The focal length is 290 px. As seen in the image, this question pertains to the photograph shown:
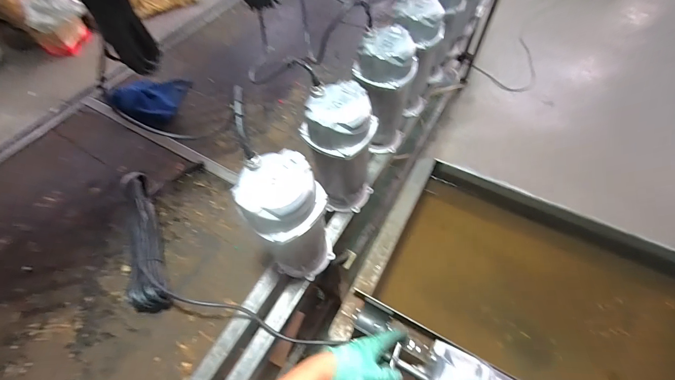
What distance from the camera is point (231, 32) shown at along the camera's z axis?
117.8 centimetres

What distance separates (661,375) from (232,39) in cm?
161.2

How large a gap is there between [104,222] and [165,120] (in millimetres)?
394

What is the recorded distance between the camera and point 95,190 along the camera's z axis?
33.47 inches

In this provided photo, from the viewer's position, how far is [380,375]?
45.5cm

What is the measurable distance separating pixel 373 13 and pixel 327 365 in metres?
1.075

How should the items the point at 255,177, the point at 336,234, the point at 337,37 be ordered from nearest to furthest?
the point at 255,177 → the point at 336,234 → the point at 337,37

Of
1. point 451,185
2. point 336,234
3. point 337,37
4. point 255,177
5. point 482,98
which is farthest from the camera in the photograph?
point 482,98

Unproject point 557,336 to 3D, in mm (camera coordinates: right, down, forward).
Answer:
(548, 364, 722)

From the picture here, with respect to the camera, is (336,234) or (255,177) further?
(336,234)

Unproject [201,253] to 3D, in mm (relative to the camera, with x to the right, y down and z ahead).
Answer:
(-319, 150, 683)

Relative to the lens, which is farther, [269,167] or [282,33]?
[282,33]

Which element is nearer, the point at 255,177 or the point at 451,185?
the point at 255,177

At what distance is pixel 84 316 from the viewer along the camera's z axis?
2.087 ft

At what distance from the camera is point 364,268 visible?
66.6 centimetres

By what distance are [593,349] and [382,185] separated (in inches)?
42.01

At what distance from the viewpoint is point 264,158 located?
0.455 metres

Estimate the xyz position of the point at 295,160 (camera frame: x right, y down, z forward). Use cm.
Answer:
(-6.5, -4.5, 45.1)

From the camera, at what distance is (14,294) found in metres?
0.674

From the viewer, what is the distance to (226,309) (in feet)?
2.037

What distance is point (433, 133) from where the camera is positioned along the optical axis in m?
1.819

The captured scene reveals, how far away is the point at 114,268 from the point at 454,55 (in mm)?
1271

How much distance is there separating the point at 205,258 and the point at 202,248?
0.027 metres
